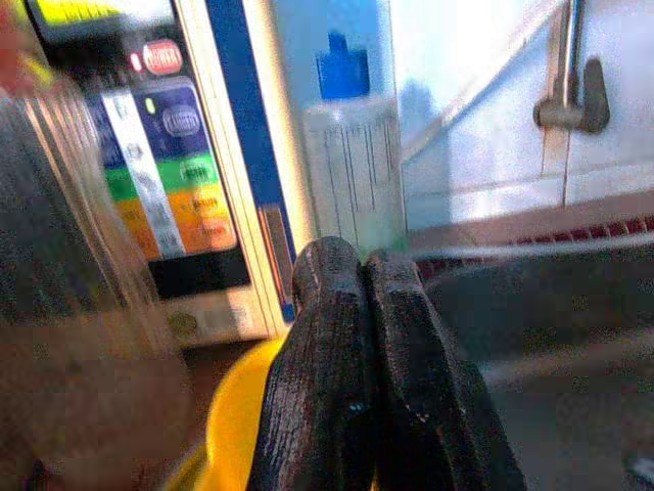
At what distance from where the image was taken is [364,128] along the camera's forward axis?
9.65 inches

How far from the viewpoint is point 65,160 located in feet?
0.65

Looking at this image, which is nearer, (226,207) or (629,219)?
(226,207)

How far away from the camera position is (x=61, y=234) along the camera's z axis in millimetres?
205

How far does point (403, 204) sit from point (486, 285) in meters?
0.18

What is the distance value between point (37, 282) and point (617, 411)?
49.8 cm

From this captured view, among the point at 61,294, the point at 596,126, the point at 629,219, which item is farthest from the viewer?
the point at 629,219

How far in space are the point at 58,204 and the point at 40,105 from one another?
4.5cm

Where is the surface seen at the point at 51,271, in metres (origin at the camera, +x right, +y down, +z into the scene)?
(-0.143, 0.014, 0.209)

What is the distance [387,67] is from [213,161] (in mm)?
242

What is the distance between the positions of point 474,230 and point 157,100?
0.35m

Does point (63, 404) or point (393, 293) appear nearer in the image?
point (393, 293)

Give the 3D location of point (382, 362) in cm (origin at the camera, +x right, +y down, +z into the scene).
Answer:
(0.8, 1.9, 6.5)

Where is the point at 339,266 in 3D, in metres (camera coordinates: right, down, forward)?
(0.002, 0.005, 0.087)

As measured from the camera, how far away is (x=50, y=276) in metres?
0.21

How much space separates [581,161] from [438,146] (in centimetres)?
17.4

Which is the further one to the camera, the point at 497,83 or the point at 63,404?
the point at 497,83

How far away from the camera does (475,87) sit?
418 millimetres

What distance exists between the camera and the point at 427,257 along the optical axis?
412 millimetres

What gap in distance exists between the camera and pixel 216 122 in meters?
0.24

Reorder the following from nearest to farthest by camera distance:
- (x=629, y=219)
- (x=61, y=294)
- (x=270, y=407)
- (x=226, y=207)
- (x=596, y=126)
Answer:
1. (x=270, y=407)
2. (x=61, y=294)
3. (x=226, y=207)
4. (x=596, y=126)
5. (x=629, y=219)

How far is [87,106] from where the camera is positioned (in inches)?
8.98

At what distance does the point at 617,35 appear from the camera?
1.372ft
